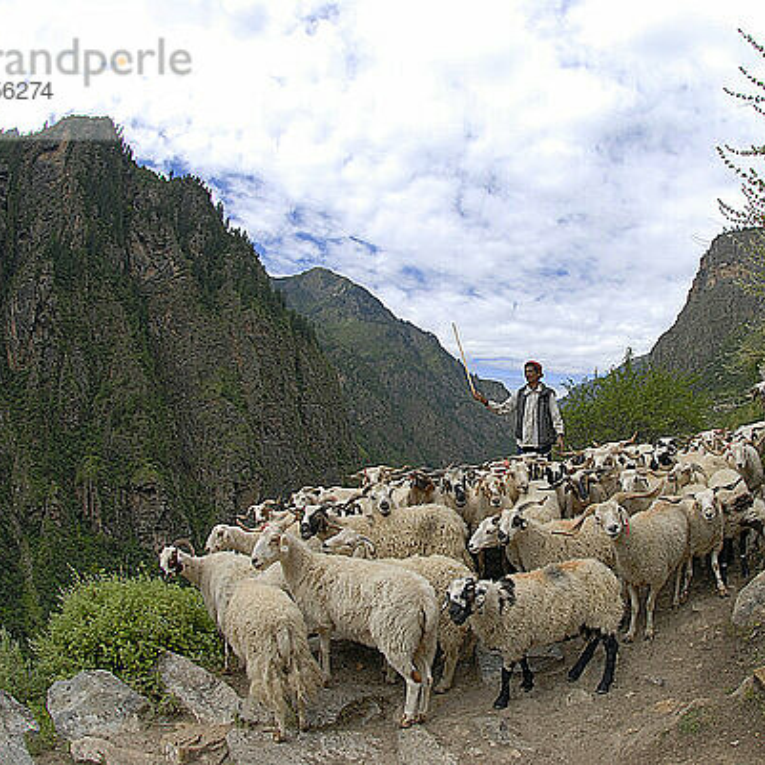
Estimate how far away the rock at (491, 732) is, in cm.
599.2
